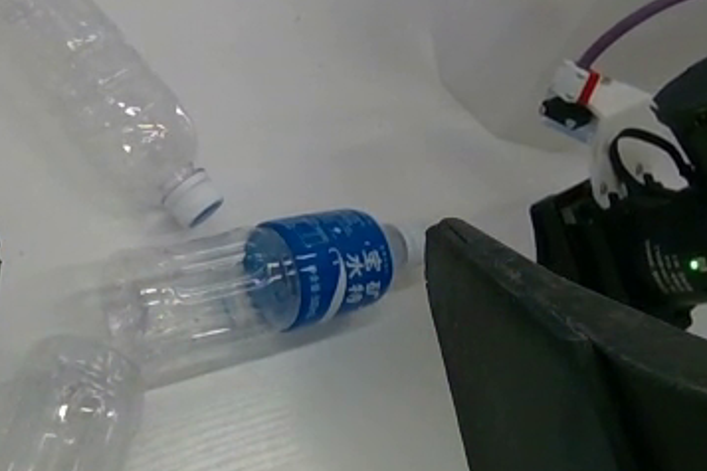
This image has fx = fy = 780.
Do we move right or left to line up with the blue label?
right
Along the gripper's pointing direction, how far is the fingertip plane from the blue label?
about 152 mm
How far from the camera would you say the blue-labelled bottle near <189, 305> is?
about 450 mm
